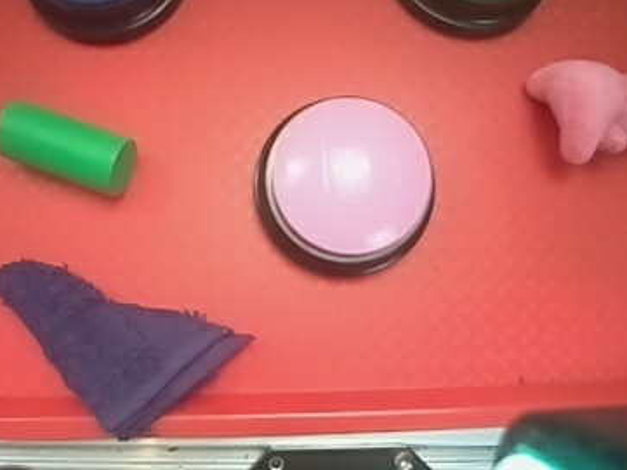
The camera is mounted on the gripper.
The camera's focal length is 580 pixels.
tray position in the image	(528, 292)
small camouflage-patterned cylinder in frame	False.
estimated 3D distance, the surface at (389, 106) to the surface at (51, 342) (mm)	209
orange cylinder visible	False.
